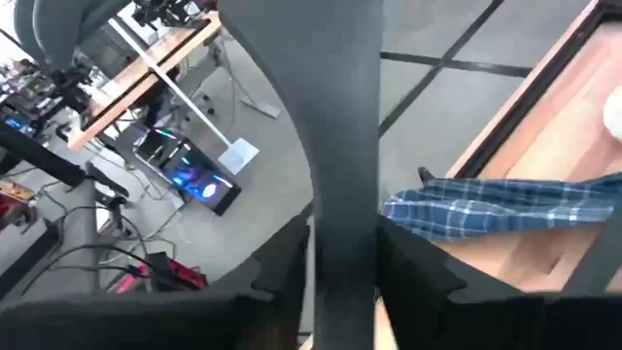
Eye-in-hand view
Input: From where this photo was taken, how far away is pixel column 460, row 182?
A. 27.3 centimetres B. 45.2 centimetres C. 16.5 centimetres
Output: B
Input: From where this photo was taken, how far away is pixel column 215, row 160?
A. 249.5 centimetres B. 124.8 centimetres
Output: A
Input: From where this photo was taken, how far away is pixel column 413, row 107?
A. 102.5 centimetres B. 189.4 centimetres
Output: B
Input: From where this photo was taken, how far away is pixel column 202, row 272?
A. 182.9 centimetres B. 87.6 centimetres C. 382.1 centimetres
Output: A
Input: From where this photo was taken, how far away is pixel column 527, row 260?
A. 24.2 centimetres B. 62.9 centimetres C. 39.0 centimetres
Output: C
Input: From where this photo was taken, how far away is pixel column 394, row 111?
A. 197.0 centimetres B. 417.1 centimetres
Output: A
